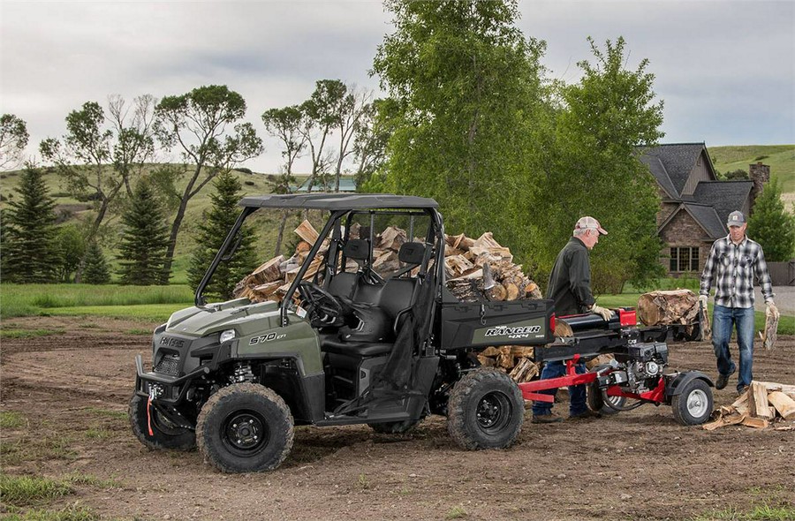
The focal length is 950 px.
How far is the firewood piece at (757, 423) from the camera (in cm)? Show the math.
Opposite edges: (742, 421), (769, 425)
Actual span ≈ 29.4 cm
Apparent span = √((769 - 742)² + (425 - 421)²) = 27 px
Distance = focal length · actual span / apparent span = 950 · 29.4 / 27 = 1034.4 cm
